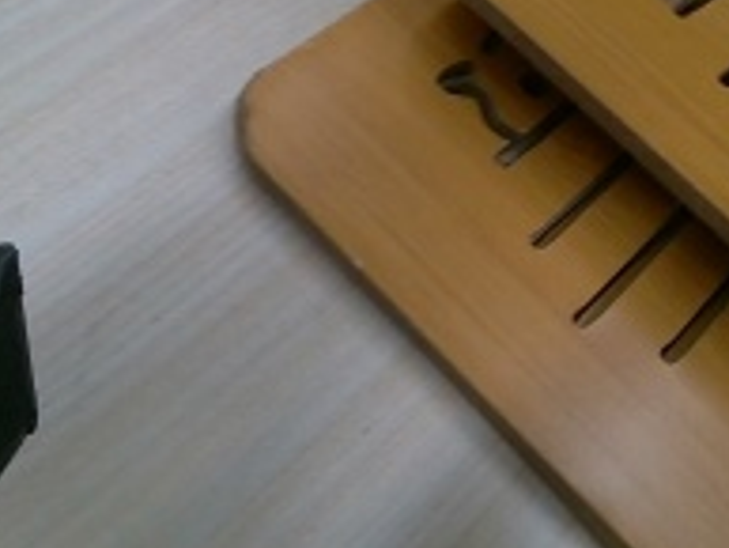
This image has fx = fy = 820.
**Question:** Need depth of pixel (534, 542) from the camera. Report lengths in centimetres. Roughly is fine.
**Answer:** About 14 centimetres

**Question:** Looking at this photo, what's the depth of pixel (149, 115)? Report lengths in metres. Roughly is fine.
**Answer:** About 0.15 metres

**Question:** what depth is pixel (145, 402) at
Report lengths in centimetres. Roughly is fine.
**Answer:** About 13 centimetres

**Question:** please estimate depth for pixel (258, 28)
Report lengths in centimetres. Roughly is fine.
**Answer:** About 17 centimetres

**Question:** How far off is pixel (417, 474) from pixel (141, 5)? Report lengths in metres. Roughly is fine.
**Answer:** About 0.11 metres

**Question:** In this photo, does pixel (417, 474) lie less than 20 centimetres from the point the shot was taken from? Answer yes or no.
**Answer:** Yes

